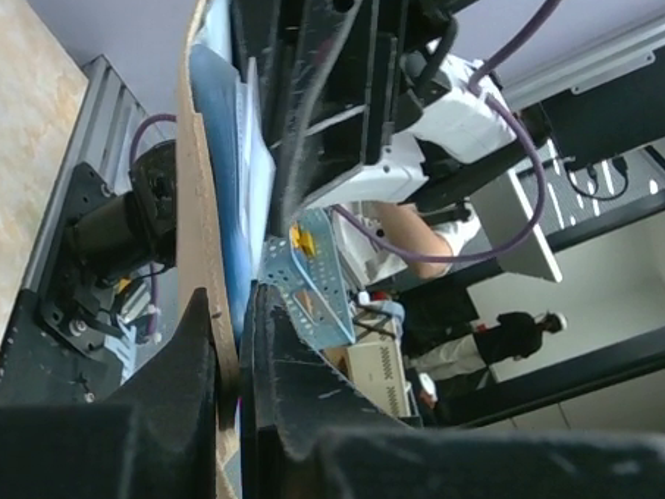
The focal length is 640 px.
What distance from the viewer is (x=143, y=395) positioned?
0.275 ft

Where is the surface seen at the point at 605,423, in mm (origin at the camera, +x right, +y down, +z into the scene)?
(1746, 1124, 4461)

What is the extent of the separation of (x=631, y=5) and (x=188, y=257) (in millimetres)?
811

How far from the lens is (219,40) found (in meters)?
0.15

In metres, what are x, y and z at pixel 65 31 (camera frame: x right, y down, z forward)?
(-0.312, -0.255, 0.693)

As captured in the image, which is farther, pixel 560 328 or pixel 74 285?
pixel 560 328

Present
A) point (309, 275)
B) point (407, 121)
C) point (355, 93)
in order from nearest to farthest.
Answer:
point (355, 93)
point (407, 121)
point (309, 275)

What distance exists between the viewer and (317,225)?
1.11 m

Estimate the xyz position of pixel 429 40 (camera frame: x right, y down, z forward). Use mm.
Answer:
(51, -112, 345)

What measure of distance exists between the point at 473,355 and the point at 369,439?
4.82 metres

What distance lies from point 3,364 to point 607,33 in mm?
768

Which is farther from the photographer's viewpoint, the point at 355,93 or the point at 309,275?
the point at 309,275

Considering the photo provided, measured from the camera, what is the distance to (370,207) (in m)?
1.52

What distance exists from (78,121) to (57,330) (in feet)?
0.86

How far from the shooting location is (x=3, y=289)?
415 mm

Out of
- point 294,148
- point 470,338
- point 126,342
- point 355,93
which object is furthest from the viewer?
point 470,338

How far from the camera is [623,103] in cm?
94.4

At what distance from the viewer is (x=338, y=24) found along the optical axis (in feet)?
0.67

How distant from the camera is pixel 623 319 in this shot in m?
4.63

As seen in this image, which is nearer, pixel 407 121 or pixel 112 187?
pixel 407 121

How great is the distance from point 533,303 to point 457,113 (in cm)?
451.6

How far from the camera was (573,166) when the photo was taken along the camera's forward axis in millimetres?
968

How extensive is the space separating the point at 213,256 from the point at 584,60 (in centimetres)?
80.7
